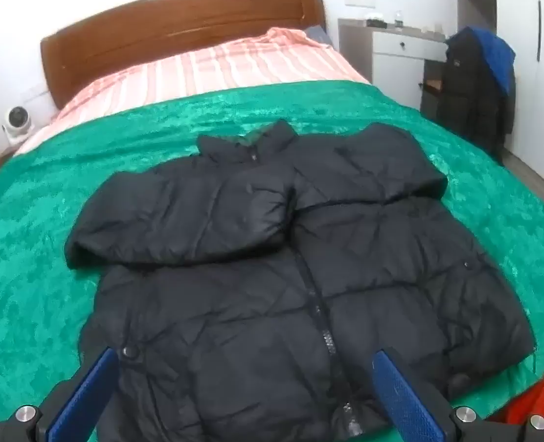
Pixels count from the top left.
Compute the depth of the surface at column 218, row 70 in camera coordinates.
146.4cm
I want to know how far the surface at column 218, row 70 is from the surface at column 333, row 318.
153.3cm
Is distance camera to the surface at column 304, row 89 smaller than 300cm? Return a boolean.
true
